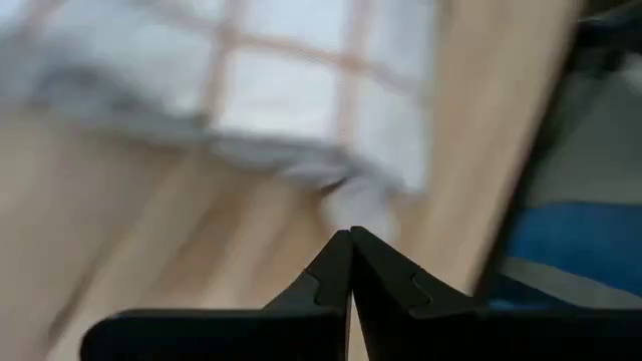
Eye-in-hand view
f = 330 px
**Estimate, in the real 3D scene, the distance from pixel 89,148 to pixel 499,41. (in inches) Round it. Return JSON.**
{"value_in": 10}

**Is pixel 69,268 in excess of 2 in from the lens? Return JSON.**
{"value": true}

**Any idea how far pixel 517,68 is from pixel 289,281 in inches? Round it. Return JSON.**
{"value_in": 9}

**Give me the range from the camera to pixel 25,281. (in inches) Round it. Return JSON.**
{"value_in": 5}

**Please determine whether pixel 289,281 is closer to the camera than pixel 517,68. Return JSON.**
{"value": true}

